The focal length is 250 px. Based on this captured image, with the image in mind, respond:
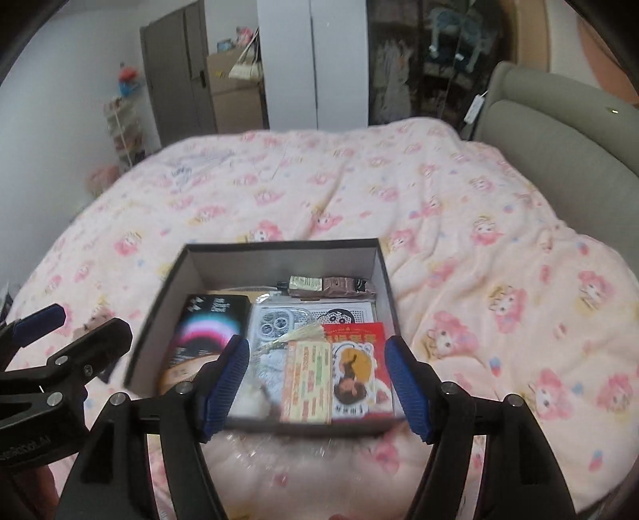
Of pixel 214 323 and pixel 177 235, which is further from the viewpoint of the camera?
pixel 177 235

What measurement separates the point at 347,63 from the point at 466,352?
6.133ft

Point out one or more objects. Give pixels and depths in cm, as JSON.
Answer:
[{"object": "tasselled bookmark", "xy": [305, 379], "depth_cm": 25.7}, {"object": "red envelope", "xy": [359, 372], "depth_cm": 26.4}]

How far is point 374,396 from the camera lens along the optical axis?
24.2cm

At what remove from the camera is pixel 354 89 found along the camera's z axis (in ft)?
4.631

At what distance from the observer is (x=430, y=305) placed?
0.352m

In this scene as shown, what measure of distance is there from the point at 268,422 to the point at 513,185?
783 mm

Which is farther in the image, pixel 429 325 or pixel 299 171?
pixel 299 171

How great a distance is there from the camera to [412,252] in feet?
1.462

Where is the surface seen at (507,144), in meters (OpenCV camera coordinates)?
(0.813, -0.542, 0.700)

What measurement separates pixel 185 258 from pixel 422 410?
14.55 inches

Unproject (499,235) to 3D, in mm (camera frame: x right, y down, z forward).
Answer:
(372, -75, 394)

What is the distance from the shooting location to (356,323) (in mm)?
315

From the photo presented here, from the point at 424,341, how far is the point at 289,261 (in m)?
0.227

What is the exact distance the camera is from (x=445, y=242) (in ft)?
1.489

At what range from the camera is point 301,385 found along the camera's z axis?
25.2cm

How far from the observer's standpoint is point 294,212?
0.555 meters

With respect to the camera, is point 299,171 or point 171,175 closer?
point 299,171
